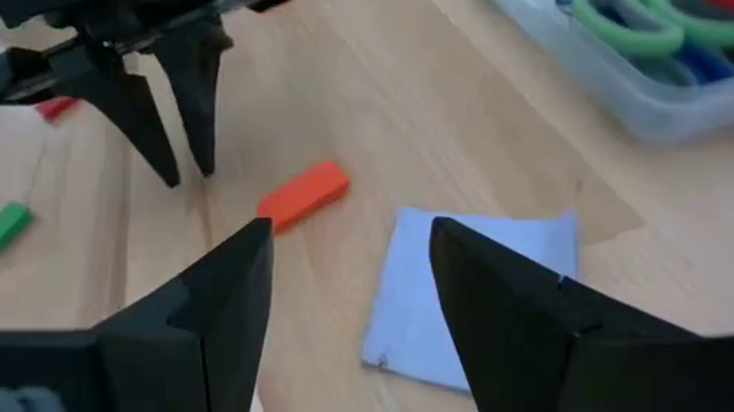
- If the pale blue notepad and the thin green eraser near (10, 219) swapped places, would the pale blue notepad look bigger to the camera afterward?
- No
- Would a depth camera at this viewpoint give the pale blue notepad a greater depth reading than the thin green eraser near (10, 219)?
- No
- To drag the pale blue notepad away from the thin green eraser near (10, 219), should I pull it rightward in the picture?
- Yes
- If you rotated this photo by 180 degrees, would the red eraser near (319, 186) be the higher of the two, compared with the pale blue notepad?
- No
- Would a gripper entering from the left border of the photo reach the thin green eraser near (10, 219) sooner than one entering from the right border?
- Yes
